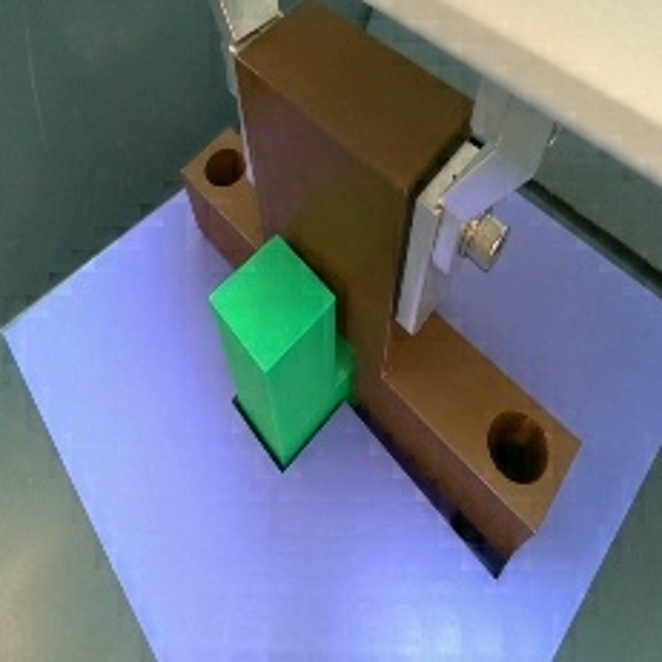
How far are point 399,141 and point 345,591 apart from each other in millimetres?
115

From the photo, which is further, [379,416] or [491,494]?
[379,416]

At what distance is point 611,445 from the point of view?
7.05 inches

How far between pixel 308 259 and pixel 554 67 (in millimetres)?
100

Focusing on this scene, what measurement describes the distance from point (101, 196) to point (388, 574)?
0.25m

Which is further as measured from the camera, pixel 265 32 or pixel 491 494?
pixel 491 494

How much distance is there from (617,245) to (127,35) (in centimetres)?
32.5

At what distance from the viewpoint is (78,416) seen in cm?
18.5

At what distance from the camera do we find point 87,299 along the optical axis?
0.694 ft

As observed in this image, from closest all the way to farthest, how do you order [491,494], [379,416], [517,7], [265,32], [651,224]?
[517,7] → [265,32] → [491,494] → [379,416] → [651,224]

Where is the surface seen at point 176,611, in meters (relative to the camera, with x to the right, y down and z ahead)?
(-0.054, 0.073, 0.155)

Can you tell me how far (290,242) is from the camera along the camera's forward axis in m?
0.16

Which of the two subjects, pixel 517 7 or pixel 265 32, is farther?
pixel 265 32

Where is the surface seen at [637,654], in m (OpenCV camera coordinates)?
(0.131, 0.104, 0.197)

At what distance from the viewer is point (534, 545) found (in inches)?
6.44

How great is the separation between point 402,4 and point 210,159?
0.15 metres

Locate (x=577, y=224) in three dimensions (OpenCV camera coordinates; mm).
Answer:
(166, -54, 304)

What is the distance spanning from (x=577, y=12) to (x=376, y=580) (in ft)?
0.46

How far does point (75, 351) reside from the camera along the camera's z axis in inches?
7.84

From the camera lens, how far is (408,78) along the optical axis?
4.63 inches

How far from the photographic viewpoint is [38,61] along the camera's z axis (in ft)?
0.79

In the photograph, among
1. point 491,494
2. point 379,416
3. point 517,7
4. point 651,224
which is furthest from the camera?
point 651,224

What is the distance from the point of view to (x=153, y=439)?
0.18 metres
